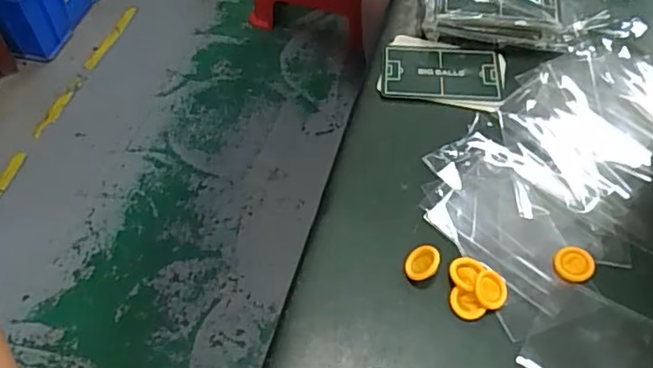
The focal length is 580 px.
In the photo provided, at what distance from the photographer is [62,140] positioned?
1398 mm

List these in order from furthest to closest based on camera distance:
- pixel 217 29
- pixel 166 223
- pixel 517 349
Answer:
pixel 217 29 → pixel 166 223 → pixel 517 349

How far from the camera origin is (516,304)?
12.25 inches

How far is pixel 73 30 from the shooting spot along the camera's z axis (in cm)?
163.5

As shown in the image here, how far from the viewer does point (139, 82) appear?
1505mm

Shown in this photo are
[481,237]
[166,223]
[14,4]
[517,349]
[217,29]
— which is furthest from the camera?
[217,29]

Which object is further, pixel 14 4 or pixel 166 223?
pixel 14 4

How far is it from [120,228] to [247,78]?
20.25 inches

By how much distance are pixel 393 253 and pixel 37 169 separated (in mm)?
1241

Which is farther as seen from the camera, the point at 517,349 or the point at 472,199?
the point at 472,199

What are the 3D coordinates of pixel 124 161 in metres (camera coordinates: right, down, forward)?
(-0.468, -0.052, 1.350)

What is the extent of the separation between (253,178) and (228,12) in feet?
2.073

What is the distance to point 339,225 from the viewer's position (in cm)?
34.6

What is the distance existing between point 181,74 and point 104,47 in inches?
10.64

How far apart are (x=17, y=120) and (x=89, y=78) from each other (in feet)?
0.675

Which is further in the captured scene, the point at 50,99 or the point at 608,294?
the point at 50,99

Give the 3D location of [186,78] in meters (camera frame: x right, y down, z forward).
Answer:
(-0.362, -0.272, 1.513)

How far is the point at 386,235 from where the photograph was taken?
34.0 cm

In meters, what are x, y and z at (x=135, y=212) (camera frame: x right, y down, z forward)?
(-0.413, 0.062, 1.261)

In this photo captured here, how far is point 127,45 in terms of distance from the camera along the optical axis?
1.615 m

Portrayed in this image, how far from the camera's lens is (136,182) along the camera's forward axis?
51.82 inches

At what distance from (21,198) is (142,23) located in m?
0.670

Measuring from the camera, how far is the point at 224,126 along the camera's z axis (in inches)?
55.45
